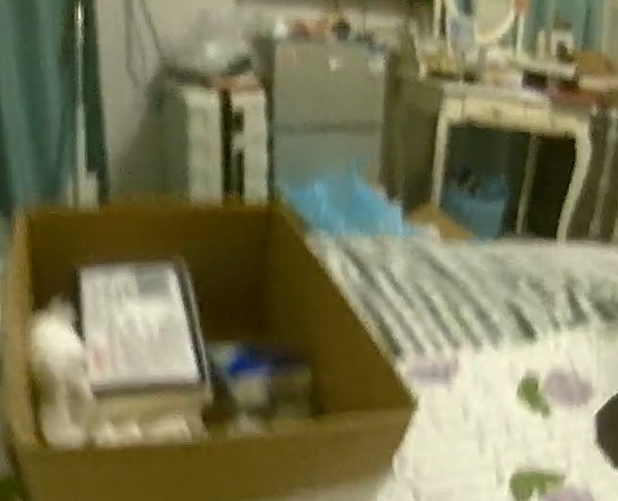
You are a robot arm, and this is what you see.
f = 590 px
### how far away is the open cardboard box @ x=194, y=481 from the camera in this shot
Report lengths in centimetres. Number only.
20.6

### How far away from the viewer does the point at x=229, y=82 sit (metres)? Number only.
1.753

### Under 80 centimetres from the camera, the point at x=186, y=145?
Nope

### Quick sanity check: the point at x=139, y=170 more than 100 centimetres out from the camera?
Yep

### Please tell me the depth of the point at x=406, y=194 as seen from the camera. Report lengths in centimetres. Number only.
225.5

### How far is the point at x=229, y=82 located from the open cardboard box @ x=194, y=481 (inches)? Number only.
65.8

